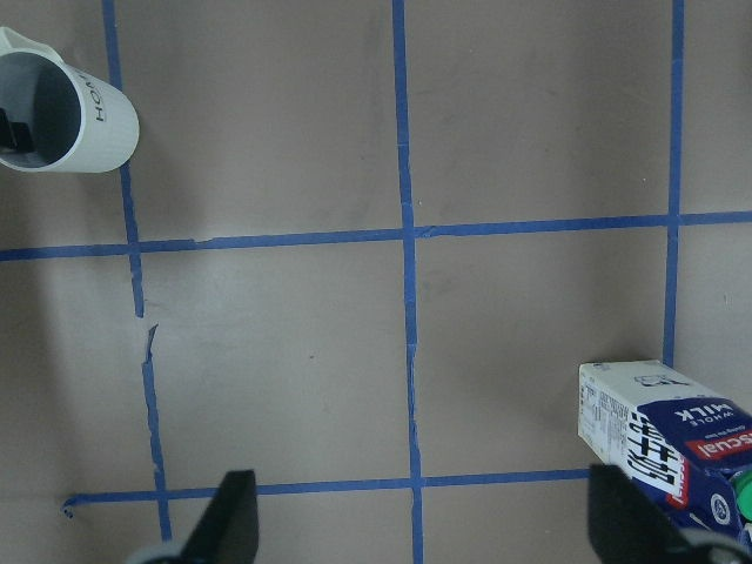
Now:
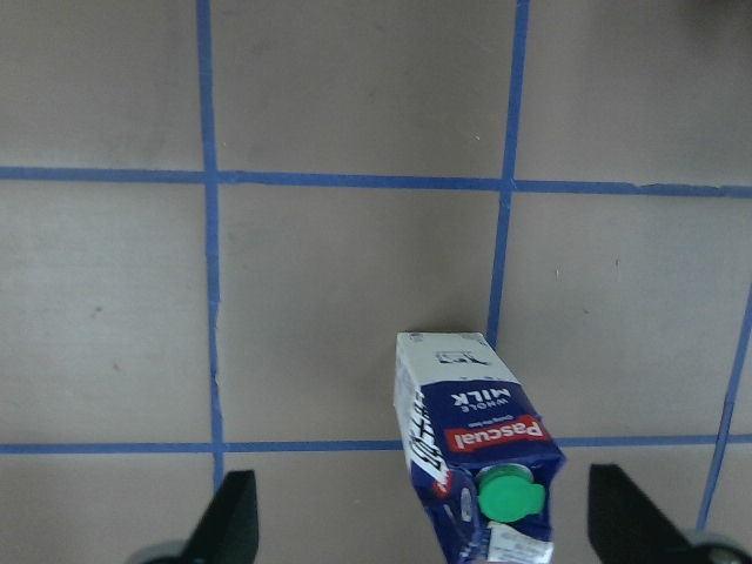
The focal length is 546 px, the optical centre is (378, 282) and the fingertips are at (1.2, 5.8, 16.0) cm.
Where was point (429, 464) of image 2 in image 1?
[658, 479]
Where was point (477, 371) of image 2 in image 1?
[686, 391]
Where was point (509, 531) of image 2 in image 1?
out of view
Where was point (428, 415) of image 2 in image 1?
[657, 431]
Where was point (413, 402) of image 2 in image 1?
[628, 423]
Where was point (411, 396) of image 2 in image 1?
[624, 418]
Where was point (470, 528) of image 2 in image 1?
[734, 529]
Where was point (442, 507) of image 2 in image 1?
[687, 515]
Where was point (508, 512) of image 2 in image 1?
out of view
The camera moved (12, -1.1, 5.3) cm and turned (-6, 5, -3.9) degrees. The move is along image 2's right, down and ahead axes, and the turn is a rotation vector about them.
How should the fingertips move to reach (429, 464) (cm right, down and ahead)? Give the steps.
Match in image 1: (658, 479)
Lens distortion: small
Corrected for the turn = (658, 479) rotated by (6, -5, 3.9) degrees = (582, 426)
Shift in x = 582 - 429 = 153 px
Pixels from centre = 582 - 378 = 204 px
Depth = (focal length * move right - pixels from centre * move ahead) / shift = (546 * 12 - 204 * 5.3) / 153 = (6552 - 1081.2) / 153 = 5470.8 / 153 = 35.8 cm
Right of the camera = (x - centre x) * depth / focal length = (429 - 378) * 35.8 / 546 = 3.3 cm
Down from the camera = (y - centre y) * depth / focal length = (464 - 282) * 35.8 / 546 = 11.9 cm
From the fingertips = (right, down, depth) - fingertips = (3.3, 11.9, 35.8) - (1.2, 5.8, 16.0) = (2.1, 6.1, 19.8) cm
Is that point where the fingertips would close? no
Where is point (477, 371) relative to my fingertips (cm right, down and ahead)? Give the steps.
Match in image 1: (686, 391)
Lens distortion: small
Corrected for the turn = (686, 391) rotated by (6, -5, 3.9) degrees = (616, 347)
Shift in x = 616 - 477 = 139 px
Pixels from centre = 616 - 378 = 238 px
Depth = (focal length * move right - pixels from centre * move ahead) / shift = (546 * 12 - 238 * 5.3) / 139 = (6552 - 1261.4) / 139 = 5290.6 / 139 = 38.1 cm
Right of the camera = (x - centre x) * depth / focal length = (477 - 378) * 38.1 / 546 = 6.9 cm
Down from the camera = (y - centre y) * depth / focal length = (371 - 282) * 38.1 / 546 = 6.2 cm
From the fingertips = (right, down, depth) - fingertips = (6.9, 6.2, 38.1) - (1.2, 5.8, 16.0) = (5.7, 0.4, 22.1) cm
Is that point where the fingertips would close? no
